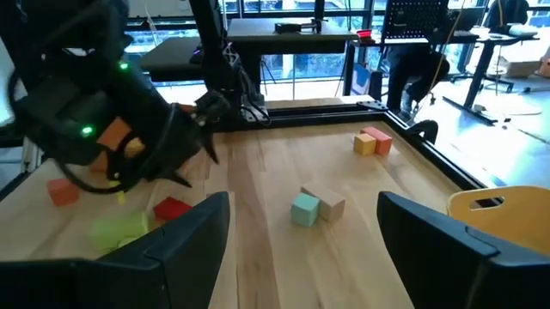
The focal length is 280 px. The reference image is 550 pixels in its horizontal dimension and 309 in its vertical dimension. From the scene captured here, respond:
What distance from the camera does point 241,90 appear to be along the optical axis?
614 millimetres

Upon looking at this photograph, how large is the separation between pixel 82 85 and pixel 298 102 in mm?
546

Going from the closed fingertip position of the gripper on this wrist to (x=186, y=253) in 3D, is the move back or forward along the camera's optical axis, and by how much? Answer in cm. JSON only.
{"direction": "back", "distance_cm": 4.0}

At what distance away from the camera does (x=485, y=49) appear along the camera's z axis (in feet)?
9.04

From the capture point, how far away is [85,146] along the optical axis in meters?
0.27

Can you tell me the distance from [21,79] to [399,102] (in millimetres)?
2922

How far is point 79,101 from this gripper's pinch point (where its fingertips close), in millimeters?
261

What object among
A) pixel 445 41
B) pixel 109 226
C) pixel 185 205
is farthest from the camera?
pixel 445 41

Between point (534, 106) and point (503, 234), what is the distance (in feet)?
11.78

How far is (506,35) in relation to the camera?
8.008 ft

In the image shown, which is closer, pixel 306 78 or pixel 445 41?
pixel 445 41

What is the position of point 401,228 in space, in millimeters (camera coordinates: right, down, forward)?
(38, 23, 88)

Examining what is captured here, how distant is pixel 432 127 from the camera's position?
58.4 centimetres

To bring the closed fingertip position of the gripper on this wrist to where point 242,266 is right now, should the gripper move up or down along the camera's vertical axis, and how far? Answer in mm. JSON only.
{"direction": "down", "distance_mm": 113}

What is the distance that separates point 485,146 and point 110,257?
9.233 ft

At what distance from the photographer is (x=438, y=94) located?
128.23 inches

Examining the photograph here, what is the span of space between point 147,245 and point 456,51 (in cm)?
428.1

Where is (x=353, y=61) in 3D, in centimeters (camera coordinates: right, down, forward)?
(66.5, -84.9, 253.2)

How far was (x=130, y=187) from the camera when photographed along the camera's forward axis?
13.80 inches

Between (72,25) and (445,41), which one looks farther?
(445,41)

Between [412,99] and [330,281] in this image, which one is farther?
[412,99]

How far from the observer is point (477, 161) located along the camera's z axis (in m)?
2.08

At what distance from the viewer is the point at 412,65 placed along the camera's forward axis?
2627 mm

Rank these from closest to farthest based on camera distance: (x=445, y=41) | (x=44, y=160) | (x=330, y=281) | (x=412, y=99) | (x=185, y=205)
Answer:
(x=330, y=281), (x=185, y=205), (x=44, y=160), (x=445, y=41), (x=412, y=99)

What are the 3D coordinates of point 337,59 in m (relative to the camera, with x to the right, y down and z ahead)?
(0.688, -1.151, 3.372)

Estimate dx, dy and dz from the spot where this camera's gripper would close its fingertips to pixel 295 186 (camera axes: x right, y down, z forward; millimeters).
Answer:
(14, 34, 348)

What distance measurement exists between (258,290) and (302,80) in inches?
132.86
